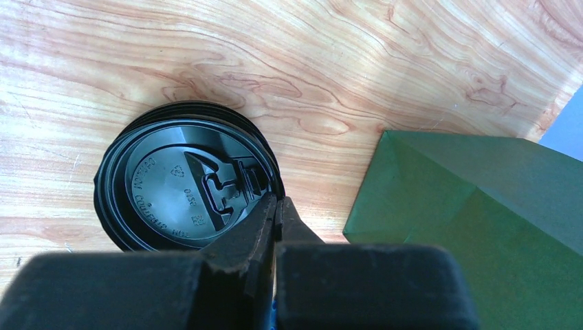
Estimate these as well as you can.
Q: Depth to point (147, 183), please. In centimetres, please.
A: approx. 15.4 centimeters
Q: Range to point (24, 214), in centimetres?
A: approx. 15.6 centimeters
Q: is point (374, 161) nearer to camera compared to point (92, 31)
(Y/N)
A: N
Q: What distance is point (338, 163) from the camera at, in centimetres?
A: approx. 23.6 centimeters
